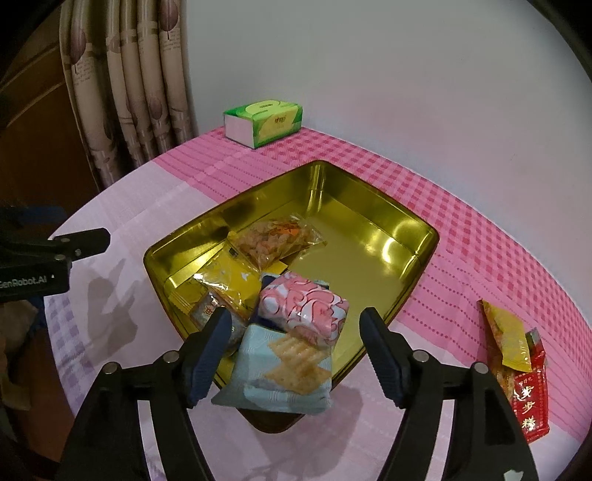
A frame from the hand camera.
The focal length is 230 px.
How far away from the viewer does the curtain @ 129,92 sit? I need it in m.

Looks like 0.457 meters.

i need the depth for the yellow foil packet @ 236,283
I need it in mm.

About 191 millimeters.

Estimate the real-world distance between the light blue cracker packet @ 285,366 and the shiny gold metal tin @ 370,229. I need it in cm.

About 19.7 centimeters apart.

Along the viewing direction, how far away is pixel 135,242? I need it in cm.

The camera is 23.4 centimeters from pixel 135,242.

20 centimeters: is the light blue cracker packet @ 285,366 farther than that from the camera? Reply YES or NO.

NO.

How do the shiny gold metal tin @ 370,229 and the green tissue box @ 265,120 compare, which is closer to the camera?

Should be the shiny gold metal tin.

